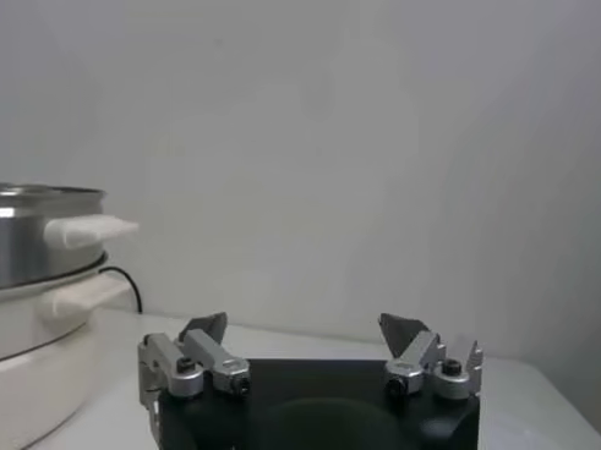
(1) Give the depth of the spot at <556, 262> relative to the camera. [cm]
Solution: 56.1 centimeters from the camera.
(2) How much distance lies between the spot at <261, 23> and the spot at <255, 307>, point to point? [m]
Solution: Close to 0.449 meters.
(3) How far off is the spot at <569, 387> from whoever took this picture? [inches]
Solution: Depth: 22.6 inches.
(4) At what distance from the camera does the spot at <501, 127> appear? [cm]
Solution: I'd say 56.1 centimeters.
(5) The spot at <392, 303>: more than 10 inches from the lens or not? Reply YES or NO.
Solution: YES
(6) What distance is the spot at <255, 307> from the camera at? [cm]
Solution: 65.3 centimeters.
